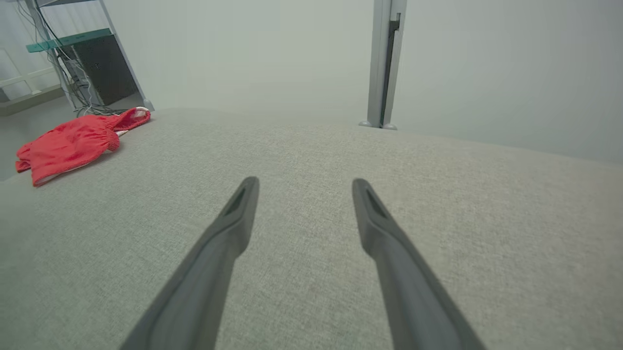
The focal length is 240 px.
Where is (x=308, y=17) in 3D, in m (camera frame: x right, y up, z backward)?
(-0.004, 0.380, -0.579)

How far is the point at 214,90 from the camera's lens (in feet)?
2.744

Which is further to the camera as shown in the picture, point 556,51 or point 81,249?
point 556,51

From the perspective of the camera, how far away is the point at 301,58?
2.113 ft

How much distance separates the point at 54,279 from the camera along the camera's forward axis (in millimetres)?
195

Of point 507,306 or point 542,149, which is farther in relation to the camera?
point 542,149

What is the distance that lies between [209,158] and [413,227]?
264mm

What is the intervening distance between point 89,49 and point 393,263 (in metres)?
2.255

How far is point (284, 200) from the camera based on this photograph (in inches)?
9.50

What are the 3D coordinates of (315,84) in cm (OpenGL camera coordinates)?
(1.3, 24.7, -66.8)

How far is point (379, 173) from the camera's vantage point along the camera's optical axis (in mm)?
267

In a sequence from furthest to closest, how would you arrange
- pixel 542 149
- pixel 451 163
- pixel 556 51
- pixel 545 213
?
pixel 542 149 → pixel 556 51 → pixel 451 163 → pixel 545 213

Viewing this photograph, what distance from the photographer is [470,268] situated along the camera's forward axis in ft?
0.554

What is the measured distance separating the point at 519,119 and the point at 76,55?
2.285 metres

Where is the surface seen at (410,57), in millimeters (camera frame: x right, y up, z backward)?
(227, 263, -538)

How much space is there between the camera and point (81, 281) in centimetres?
19.0

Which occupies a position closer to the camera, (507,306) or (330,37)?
(507,306)

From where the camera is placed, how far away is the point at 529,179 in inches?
9.76

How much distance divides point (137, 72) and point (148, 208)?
0.994m

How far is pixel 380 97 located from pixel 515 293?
1.790ft

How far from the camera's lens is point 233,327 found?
153 mm

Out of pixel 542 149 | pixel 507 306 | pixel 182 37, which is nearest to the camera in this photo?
pixel 507 306

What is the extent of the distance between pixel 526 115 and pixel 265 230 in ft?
1.976
